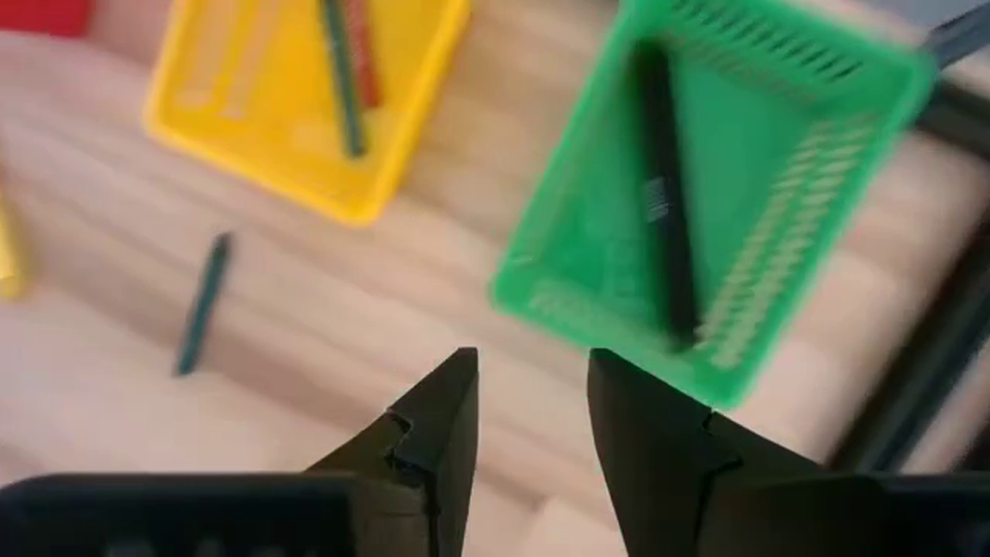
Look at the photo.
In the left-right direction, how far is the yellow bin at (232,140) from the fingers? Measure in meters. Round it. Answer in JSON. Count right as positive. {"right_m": -0.14}
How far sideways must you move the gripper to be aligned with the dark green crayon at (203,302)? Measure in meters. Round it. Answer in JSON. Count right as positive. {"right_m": -0.18}
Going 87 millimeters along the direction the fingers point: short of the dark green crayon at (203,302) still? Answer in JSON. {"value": true}
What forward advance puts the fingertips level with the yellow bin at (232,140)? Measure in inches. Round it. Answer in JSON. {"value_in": 6}
